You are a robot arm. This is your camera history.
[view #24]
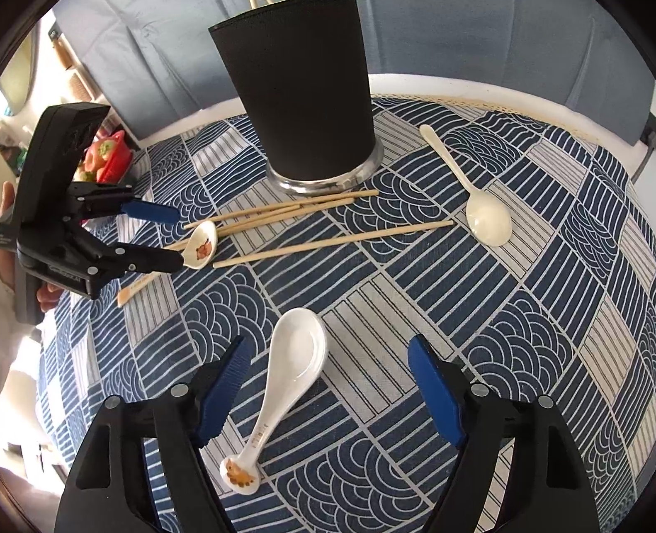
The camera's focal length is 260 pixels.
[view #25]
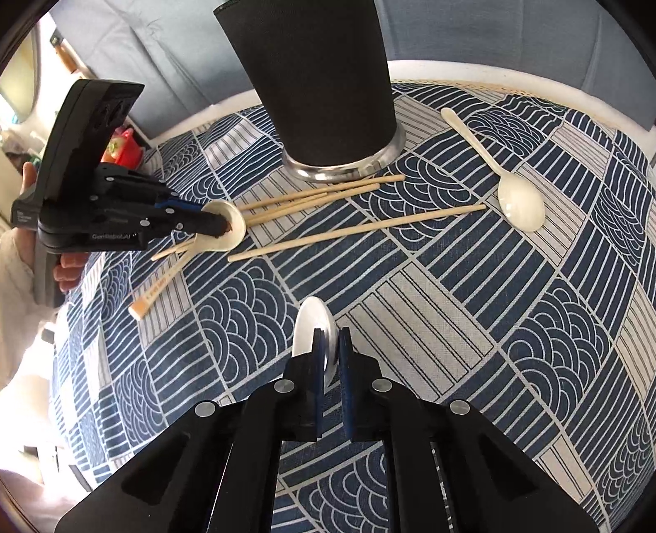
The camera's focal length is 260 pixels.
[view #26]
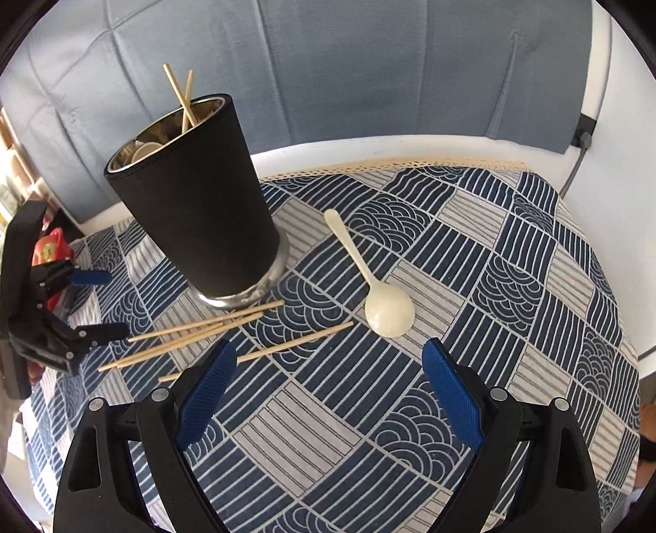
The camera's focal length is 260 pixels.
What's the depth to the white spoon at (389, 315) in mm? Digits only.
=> 197
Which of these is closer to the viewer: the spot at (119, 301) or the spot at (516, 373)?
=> spot at (516, 373)
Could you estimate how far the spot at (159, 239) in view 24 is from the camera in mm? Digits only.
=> 239
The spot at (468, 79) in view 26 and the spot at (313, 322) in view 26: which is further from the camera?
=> spot at (468, 79) in view 26
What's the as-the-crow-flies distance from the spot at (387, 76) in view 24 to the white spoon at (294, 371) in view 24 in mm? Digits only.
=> 407
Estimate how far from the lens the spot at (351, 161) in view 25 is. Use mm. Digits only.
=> 190
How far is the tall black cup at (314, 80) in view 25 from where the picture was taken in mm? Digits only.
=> 128
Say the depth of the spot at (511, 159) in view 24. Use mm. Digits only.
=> 200
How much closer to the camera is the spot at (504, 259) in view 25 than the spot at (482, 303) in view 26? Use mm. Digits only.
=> 70
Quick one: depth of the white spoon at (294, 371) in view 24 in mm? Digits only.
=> 139
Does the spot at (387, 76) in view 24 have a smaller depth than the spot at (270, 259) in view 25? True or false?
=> False.
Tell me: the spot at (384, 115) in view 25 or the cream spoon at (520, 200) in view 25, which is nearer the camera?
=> cream spoon at (520, 200) in view 25
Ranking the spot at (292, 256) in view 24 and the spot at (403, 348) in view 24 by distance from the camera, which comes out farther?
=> spot at (292, 256) in view 24
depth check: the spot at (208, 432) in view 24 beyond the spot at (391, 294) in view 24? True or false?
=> False.
